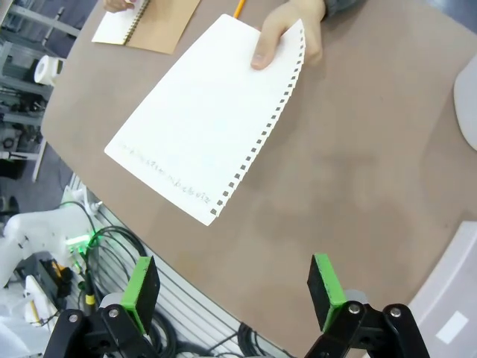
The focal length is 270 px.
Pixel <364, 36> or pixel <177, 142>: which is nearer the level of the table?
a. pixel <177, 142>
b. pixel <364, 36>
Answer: b
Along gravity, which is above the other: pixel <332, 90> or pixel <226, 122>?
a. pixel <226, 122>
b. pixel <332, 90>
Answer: a
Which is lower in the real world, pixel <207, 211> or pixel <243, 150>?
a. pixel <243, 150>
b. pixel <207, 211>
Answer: a
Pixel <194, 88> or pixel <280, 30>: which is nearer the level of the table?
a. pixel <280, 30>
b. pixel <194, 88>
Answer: a
